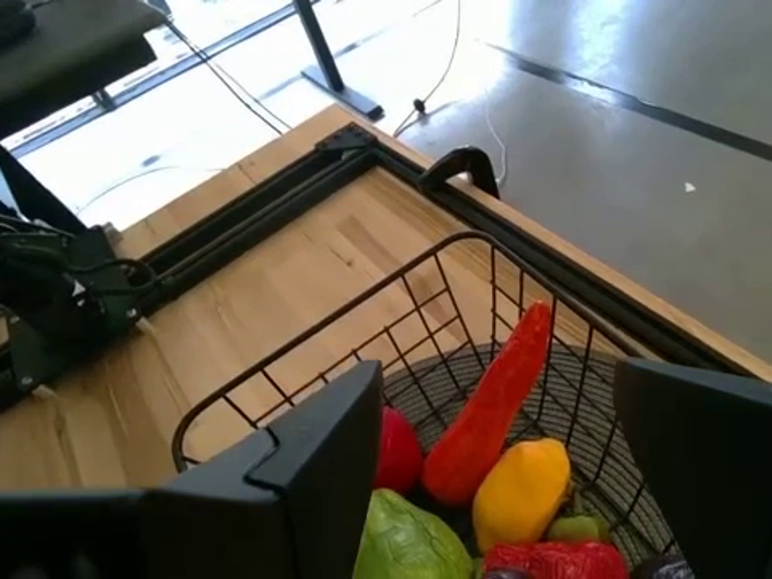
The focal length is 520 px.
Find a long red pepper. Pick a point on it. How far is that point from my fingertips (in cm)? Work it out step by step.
Where the fingertips would meet: pixel (504, 380), depth ≈ 10.9 cm
Long red pepper: pixel (464, 457), depth ≈ 32.4 cm
Forward = object depth − fingertip depth = 32.4 − 10.9 = 21.5 cm
Right of the fingertips ≈ -0.5 cm
Down from the fingertips ≈ 8.5 cm
Straight-line distance = √(forward² + right² + down²) = √(21.5² + (-0.5)² + 8.5²) = 23.1 cm
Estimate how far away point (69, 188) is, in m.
2.559
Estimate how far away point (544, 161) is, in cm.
200.3
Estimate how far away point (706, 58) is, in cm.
223.6
